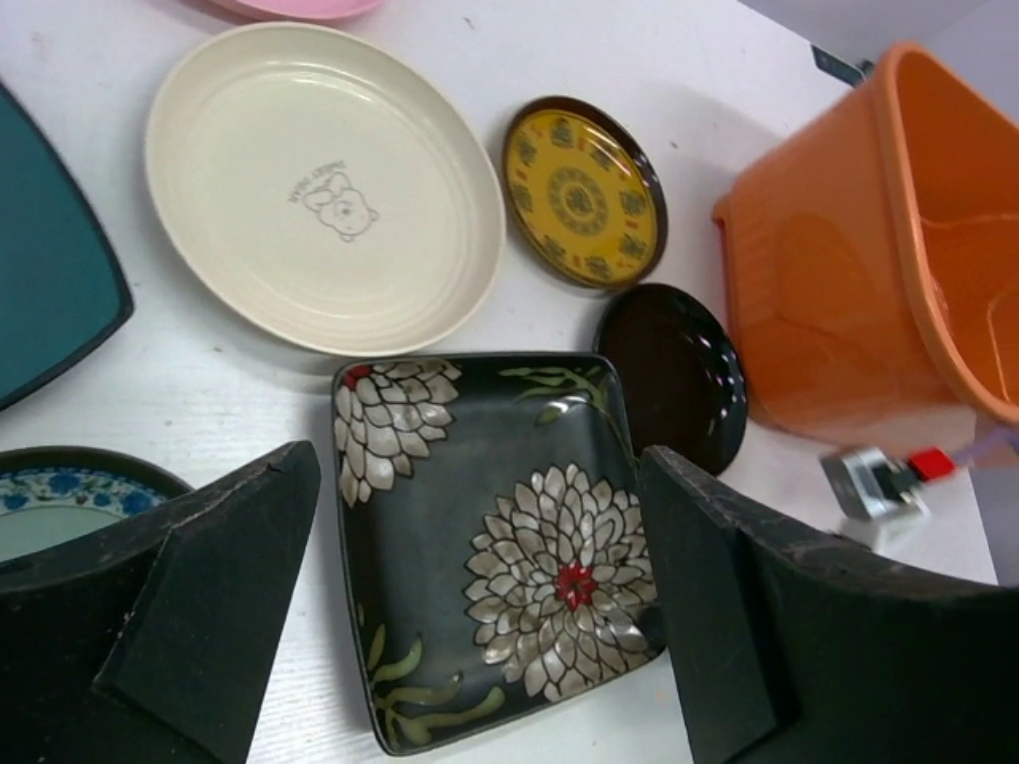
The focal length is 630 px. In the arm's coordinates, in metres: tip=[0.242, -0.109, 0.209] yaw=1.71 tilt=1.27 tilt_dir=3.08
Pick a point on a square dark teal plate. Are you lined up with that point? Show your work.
Square dark teal plate: at (66, 298)
Where the gripper would land, going straight down: (284, 529)
Error right in the image ≈ -0.105 m
Error up in the image ≈ 0.091 m
Image right, in the arm's axes = (cos(yaw), sin(yaw)) = (cos(1.71), sin(1.71)) = (-0.139, 0.990)
Image up, in the arm's axes = (-sin(yaw), cos(yaw)) = (-0.990, -0.139)
Move = error right · image right + error up · image up = -0.105 · (-0.139, 0.990) + 0.091 · (-0.990, -0.139) = (-0.075, -0.117) m
Goal = tip + move = (0.242, -0.109) + (-0.075, -0.117) = (0.167, -0.226) m
Distance to move = √((-0.075)² + (-0.117)²) = 0.139 m
Lined up (within 0.02 m)? 0.139 ≥ 0.02, so no
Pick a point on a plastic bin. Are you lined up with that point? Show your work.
Plastic bin: at (871, 231)
Where the gripper would land, going straight down: (284, 529)
Error right in the image ≈ 0.308 m
Error up in the image ≈ 0.190 m
Image right, in the arm's axes = (cos(yaw), sin(yaw)) = (cos(1.71), sin(1.71)) = (-0.139, 0.990)
Image up, in the arm's axes = (-sin(yaw), cos(yaw)) = (-0.990, -0.139)
Move = error right · image right + error up · image up = 0.308 · (-0.139, 0.990) + 0.190 · (-0.990, -0.139) = (-0.231, 0.279) m
Goal = tip + move = (0.242, -0.109) + (-0.231, 0.279) = (0.011, 0.170) m
Distance to move = √((-0.231)² + 0.279²) = 0.362 m
Lined up (within 0.02 m)? 0.362 ≥ 0.02, so no
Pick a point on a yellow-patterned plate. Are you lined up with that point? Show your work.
Yellow-patterned plate: at (585, 198)
Where the gripper would land, going straight down: (284, 529)
Error right in the image ≈ 0.190 m
Error up in the image ≈ 0.253 m
Image right, in the arm's axes = (cos(yaw), sin(yaw)) = (cos(1.71), sin(1.71)) = (-0.139, 0.990)
Image up, in the arm's axes = (-sin(yaw), cos(yaw)) = (-0.990, -0.139)
Move = error right · image right + error up · image up = 0.190 · (-0.139, 0.990) + 0.253 · (-0.990, -0.139) = (-0.277, 0.153) m
Goal = tip + move = (0.242, -0.109) + (-0.277, 0.153) = (-0.035, 0.044) m
Distance to move = √((-0.277)² + 0.153²) = 0.316 m
Lined up (within 0.02 m)? 0.316 ≥ 0.02, so no
